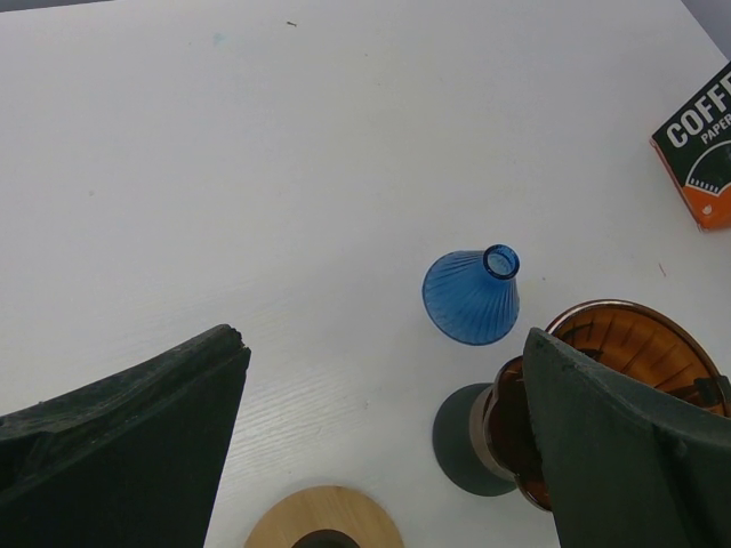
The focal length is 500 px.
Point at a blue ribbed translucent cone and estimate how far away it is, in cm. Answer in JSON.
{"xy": [470, 291], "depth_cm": 42.3}
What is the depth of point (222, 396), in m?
0.129
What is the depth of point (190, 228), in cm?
44.7
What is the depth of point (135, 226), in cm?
43.9
